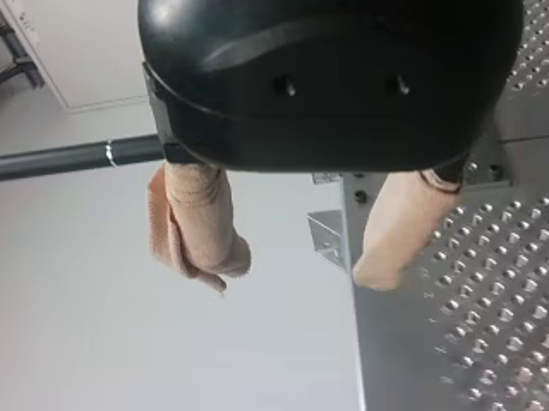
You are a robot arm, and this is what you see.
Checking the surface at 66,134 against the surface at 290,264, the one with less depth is the surface at 290,264.
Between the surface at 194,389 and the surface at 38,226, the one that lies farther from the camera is the surface at 38,226.
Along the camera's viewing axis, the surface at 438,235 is 38 centimeters out.
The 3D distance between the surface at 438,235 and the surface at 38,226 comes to 142 centimeters.
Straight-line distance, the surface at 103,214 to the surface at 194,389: 65 centimeters.
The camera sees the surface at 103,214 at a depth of 152 centimeters.
